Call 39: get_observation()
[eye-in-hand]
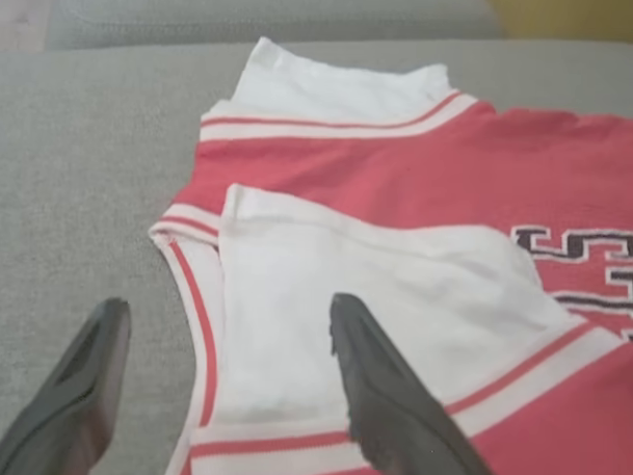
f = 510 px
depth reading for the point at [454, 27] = 64.9 centimeters
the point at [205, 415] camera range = 16.0 centimeters
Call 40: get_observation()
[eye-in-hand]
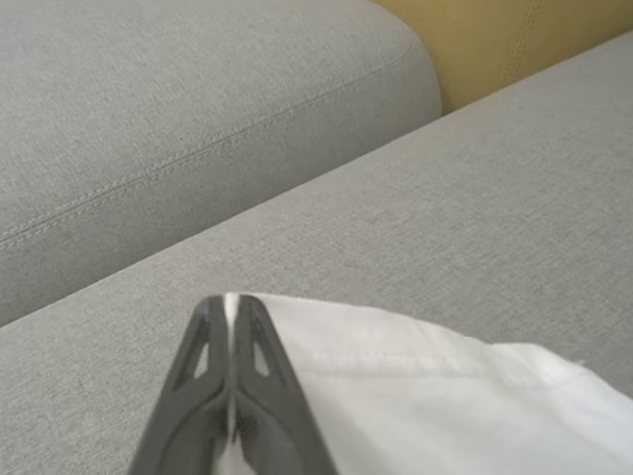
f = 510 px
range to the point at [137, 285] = 25.8 centimeters
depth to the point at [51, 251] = 32.8 centimeters
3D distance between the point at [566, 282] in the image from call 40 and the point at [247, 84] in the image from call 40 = 28.2 centimeters
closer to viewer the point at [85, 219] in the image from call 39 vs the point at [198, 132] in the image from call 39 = The point at [85, 219] in the image from call 39
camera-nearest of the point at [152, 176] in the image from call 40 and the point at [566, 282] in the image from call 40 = The point at [566, 282] in the image from call 40
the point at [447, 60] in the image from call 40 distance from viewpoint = 57.1 centimeters
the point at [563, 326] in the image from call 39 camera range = 20.1 centimeters
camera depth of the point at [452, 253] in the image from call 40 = 25.7 centimeters
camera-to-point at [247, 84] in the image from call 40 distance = 41.9 centimeters
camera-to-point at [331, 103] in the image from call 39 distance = 32.1 centimeters
